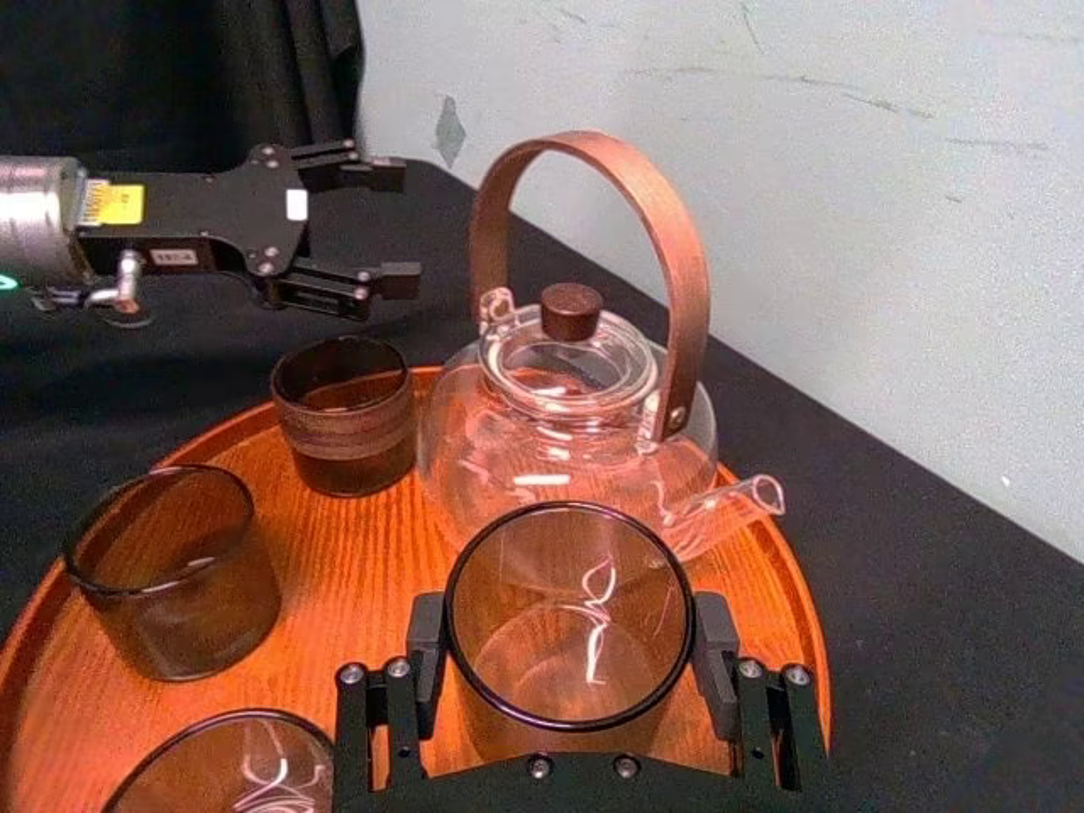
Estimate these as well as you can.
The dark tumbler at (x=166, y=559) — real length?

Somewhere around 8.5 centimeters.

